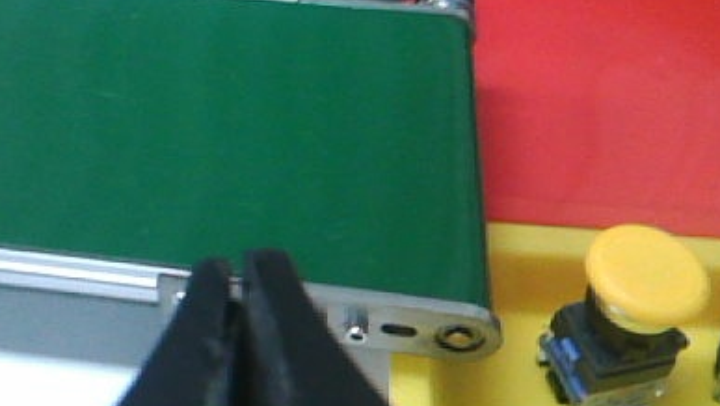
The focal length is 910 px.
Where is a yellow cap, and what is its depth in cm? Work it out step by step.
Position in the image: (650, 284)
Opposite edges: (622, 226), (671, 325)
Span in the image = √((671 - 622)² + (325 - 226)²) = 110 px
True span ≈ 3.5 cm
Depth = focal length × true span / span in the image = 910 × 3.5 / 110 = 29.0 cm
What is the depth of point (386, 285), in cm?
30.5
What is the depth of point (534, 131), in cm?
44.8
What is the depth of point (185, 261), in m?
0.313
